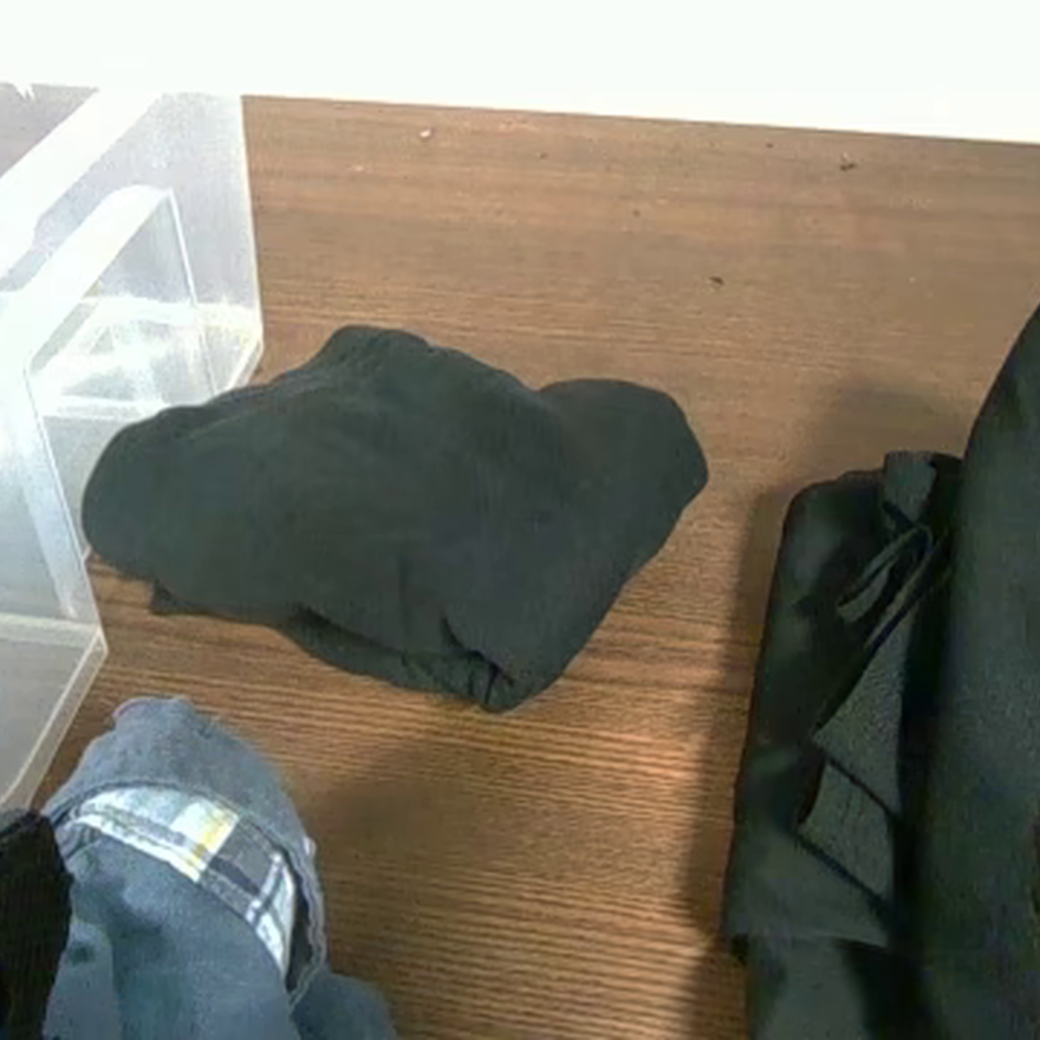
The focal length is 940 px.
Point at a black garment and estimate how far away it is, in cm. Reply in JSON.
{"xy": [405, 507], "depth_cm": 26.9}
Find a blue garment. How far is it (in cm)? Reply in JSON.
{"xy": [192, 963], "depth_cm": 13.9}
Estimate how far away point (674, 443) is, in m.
0.294
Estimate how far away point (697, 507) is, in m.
0.329
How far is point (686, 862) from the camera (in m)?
0.237
